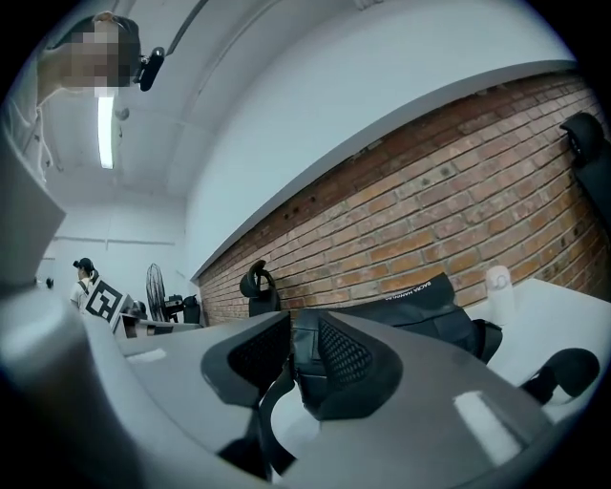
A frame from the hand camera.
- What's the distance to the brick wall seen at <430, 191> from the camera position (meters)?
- 0.389 meters
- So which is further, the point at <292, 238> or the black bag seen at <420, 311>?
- The point at <292, 238>
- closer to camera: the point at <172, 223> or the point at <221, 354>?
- The point at <221, 354>
